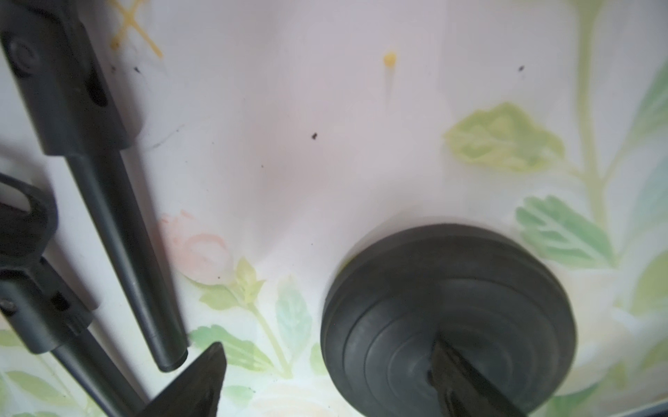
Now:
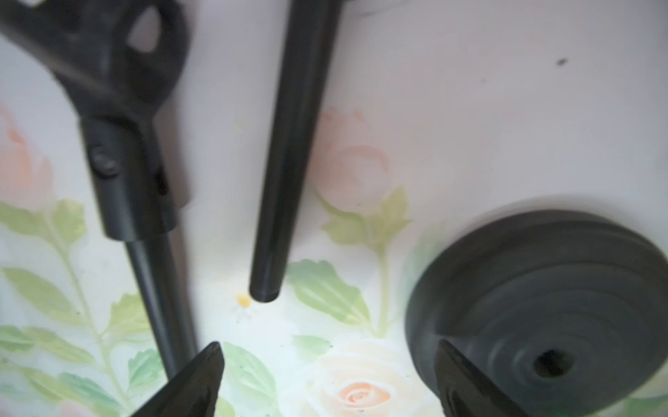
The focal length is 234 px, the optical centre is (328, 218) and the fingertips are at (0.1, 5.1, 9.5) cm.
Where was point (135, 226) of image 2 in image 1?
[54, 336]
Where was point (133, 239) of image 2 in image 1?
[55, 347]
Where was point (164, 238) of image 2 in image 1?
[83, 337]
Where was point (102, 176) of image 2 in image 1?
[9, 313]
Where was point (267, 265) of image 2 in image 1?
[160, 342]
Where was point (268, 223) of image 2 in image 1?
[142, 310]
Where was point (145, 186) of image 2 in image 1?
[47, 308]
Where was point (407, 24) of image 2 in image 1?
[187, 143]
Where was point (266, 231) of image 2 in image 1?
[144, 317]
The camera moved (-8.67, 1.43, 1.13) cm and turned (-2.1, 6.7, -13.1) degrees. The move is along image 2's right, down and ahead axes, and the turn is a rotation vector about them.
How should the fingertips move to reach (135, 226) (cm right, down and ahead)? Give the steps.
In image 1: (54, 336)
Lens distortion: small
Corrected for the turn = (54, 336) rotated by (2.1, -6.7, 13.1) degrees = (-40, 267)
Parallax in x = -40 - 135 = -175 px
Pixels from centre = -40 - 328 = -368 px
Depth = (focal length * move right - pixels from centre * move ahead) / parallax = (234 * (-8.67) - (-368) * 1.13) / (-175) = (-2028.78 - (-415.84)) / (-175) = -1612.94 / (-175) = 9.2 cm
Right of the camera = (x - centre x) * depth / focal length = (135 - 328) * 9.2 / 234 = -7.6 cm
Down from the camera = (y - centre y) * depth / focal length = (226 - 218) * 9.2 / 234 = 0.3 cm
Offset = (right, down, depth) - fingertips = (-7.6, 0.3, 9.2) - (0.1, 5.1, 9.5) = (-7.7, -4.8, -0.3) cm
Between the fingers? no
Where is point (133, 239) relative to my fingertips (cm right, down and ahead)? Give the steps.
In image 1: (55, 347)
Lens distortion: small
Corrected for the turn = (55, 347) rotated by (2.1, -6.7, 13.1) degrees = (-41, 279)
Parallax in x = -41 - 133 = -174 px
Pixels from centre = -41 - 328 = -369 px
Depth = (focal length * move right - pixels from centre * move ahead) / parallax = (234 * (-8.67) - (-369) * 1.13) / (-174) = (-2028.78 - (-416.97)) / (-174) = -1611.81 / (-174) = 9.3 cm
Right of the camera = (x - centre x) * depth / focal length = (133 - 328) * 9.3 / 234 = -7.8 cm
Down from the camera = (y - centre y) * depth / focal length = (239 - 218) * 9.3 / 234 = 0.8 cm
Offset = (right, down, depth) - fingertips = (-7.8, 0.8, 9.3) - (0.1, 5.1, 9.5) = (-7.9, -4.3, -0.2) cm
Between the fingers? no
